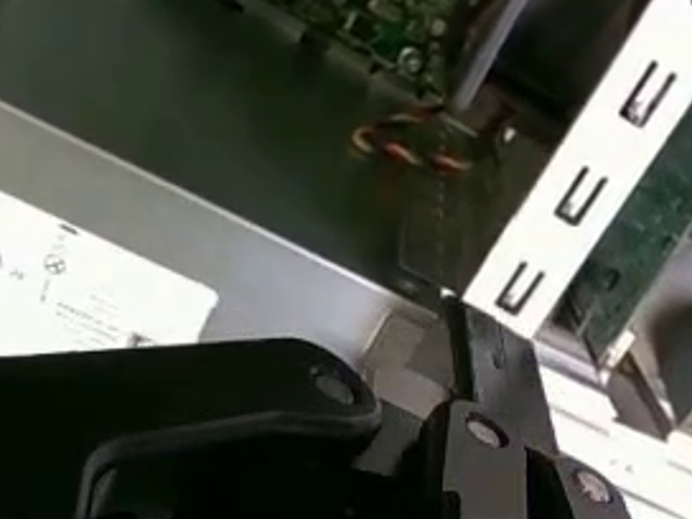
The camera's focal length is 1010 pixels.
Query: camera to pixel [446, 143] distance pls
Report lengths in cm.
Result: 29
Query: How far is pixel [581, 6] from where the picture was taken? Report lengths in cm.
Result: 19
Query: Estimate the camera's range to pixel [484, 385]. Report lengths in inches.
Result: 5
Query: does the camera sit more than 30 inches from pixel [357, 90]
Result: Nope.
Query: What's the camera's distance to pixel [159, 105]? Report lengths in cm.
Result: 24
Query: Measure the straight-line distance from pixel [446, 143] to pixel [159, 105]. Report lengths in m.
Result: 0.09
